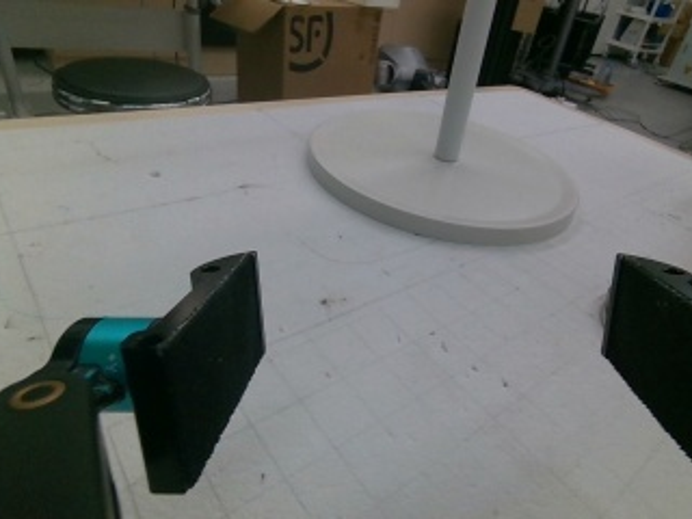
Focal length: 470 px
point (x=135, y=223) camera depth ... 0.261 m.
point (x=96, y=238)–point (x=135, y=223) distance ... 0.021 m.
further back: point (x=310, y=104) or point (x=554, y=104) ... Point (x=554, y=104).
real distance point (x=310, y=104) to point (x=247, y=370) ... 0.399 m.
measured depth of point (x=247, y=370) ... 0.099 m.
